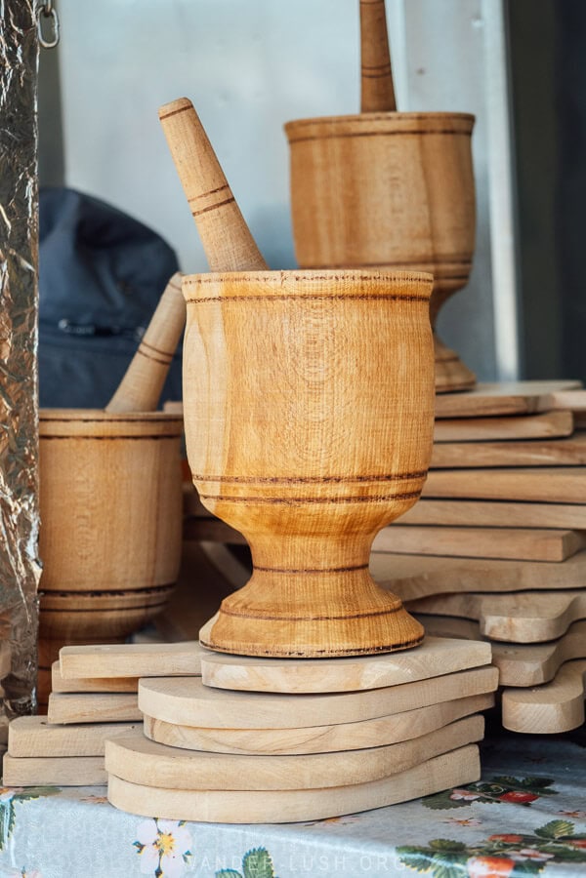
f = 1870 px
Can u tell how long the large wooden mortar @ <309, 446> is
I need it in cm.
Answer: I make the large wooden mortar @ <309, 446> about 17.4 cm.
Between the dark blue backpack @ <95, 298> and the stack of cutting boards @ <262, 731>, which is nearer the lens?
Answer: The stack of cutting boards sits closer.
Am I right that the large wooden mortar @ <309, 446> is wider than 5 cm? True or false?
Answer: true
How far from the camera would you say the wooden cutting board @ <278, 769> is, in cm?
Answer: Its depth is about 84.4 cm.
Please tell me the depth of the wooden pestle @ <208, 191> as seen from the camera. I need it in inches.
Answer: 35.7 in from the camera.
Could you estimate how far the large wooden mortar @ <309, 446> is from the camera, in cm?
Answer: That's 84.8 cm.
